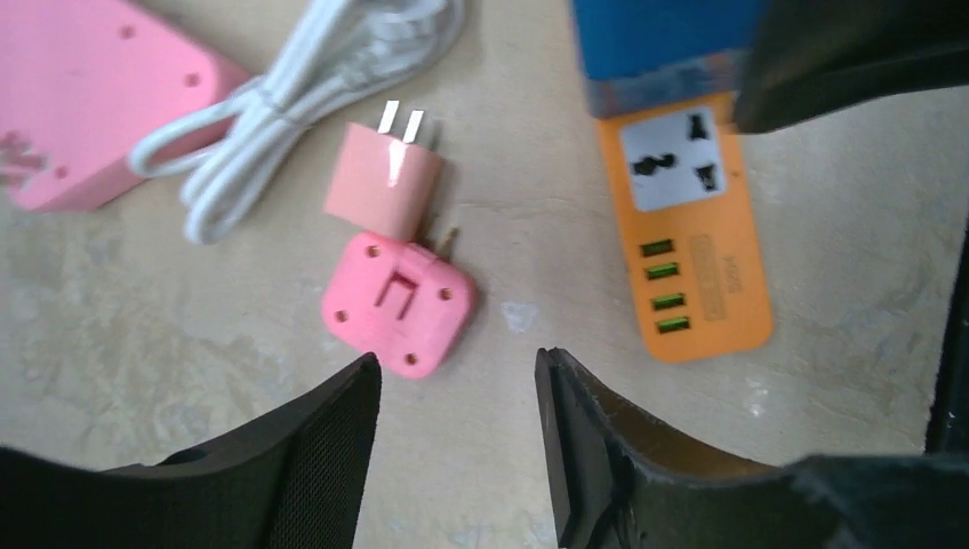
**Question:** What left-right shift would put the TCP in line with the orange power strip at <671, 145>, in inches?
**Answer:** Right 3.0 inches

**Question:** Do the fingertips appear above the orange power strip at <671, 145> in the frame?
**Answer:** No

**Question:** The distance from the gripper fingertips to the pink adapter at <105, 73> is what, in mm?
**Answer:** 225 millimeters

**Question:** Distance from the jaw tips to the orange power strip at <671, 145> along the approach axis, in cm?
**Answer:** 7.9 centimeters

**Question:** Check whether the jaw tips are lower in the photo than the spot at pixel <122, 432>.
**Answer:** No

